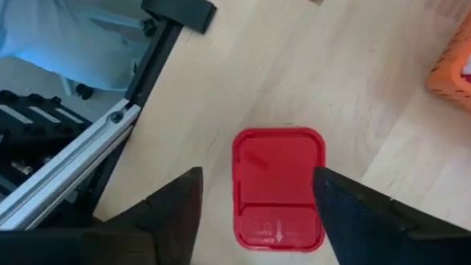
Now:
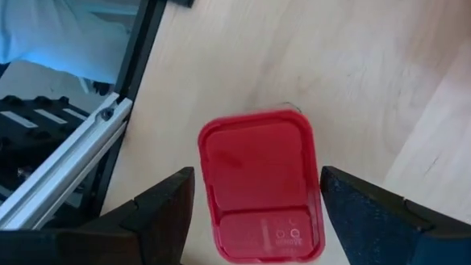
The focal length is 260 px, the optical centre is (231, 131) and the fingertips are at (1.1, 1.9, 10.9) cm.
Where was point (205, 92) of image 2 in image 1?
[208, 107]
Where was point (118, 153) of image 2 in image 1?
[120, 154]
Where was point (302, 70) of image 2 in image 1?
[292, 98]
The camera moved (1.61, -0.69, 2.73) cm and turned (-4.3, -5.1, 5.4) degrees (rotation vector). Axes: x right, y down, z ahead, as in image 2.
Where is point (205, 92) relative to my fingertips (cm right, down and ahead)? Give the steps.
Match in image 1: (208, 107)
Lens distortion: small
Corrected for the turn = (208, 107) rotated by (4.3, 5.1, -5.4) degrees = (228, 89)
Shift in x = 228 − 205 = 23 px
Pixels from centre = 228 − 231 = -3 px
Depth = (focal length × move right − pixels from centre × move ahead) ÷ shift = (260 × 1.61 − (-3) × 2.73) ÷ 23 = (418.6 − (-8.19)) ÷ 23 = 426.79 ÷ 23 = 18.6 cm
Right of the camera = (x − centre x) × depth ÷ focal length = (205 − 231) × 18.6 ÷ 260 = -1.9 cm
Down from the camera = (y − centre y) × depth ÷ focal length = (92 − 131) × 18.6 ÷ 260 = -2.8 cm
Offset = (right, down, depth) − fingertips = (-1.9, -2.8, 18.6) − (1.1, 1.9, 10.9) = (-3.0, -4.7, 7.7) cm
Between the fingers? no
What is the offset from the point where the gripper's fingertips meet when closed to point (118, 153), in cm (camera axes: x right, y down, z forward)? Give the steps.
Match in image 1: (120, 154)
Lens distortion: small
Corrected for the turn = (120, 154) rotated by (4.3, 5.1, -5.4) degrees = (149, 143)
Shift in x = 149 − 118 = 31 px
Pixels from centre = 149 − 231 = -82 px
Depth = (focal length × move right − pixels from centre × move ahead) ÷ shift = (260 × 1.61 − (-82) × 2.73) ÷ 31 = (418.6 − (-223.86)) ÷ 31 = 642.46 ÷ 31 = 20.7 cm
Right of the camera = (x − centre x) × depth ÷ focal length = (118 − 231) × 20.7 ÷ 260 = -9.0 cm
Down from the camera = (y − centre y) × depth ÷ focal length = (153 − 131) × 20.7 ÷ 260 = 1.8 cm
Offset = (right, down, depth) − fingertips = (-9.0, 1.8, 20.7) − (1.1, 1.9, 10.9) = (-10.1, -0.1, 9.8) cm
Between the fingers? no
